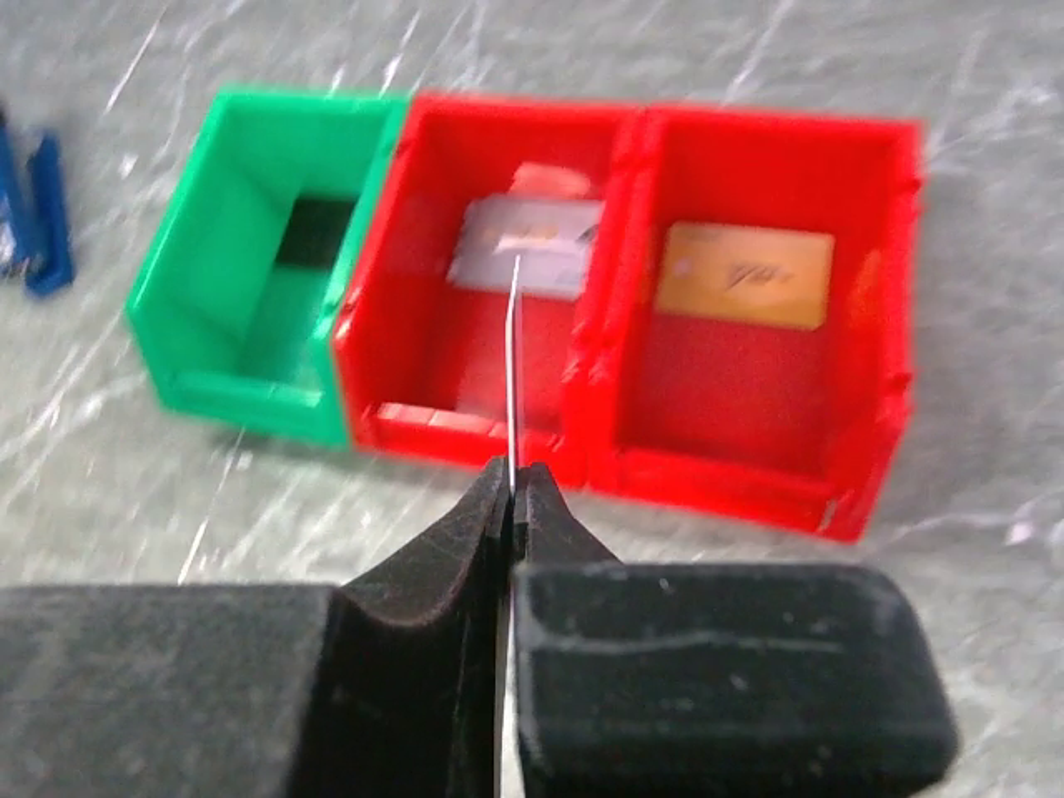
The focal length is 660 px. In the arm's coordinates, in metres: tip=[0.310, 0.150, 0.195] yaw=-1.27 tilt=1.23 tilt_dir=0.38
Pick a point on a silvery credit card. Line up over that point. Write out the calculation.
Silvery credit card: at (544, 231)
Where the gripper would land: (615, 551)
Gap right in the picture ≈ -0.035 m
Gap up in the picture ≈ 0.181 m
Picture right, in the arm's axes = (cos(yaw), sin(yaw)) = (cos(-1.27), sin(-1.27)) = (0.296, -0.955)
Picture up, in the arm's axes = (-sin(yaw), cos(yaw)) = (0.955, 0.296)
Move = gap right × picture right + gap up × picture up = -0.035 × (0.296, -0.955) + 0.181 × (0.955, 0.296) = (0.162, 0.087) m
Goal = tip + move = (0.310, 0.150) + (0.162, 0.087) = (0.472, 0.237) m
Length of the move = √(0.162² + 0.087²) = 0.184 m
Lined up to begin with (within 0.02 m)? 0.184 ≥ 0.02, so no
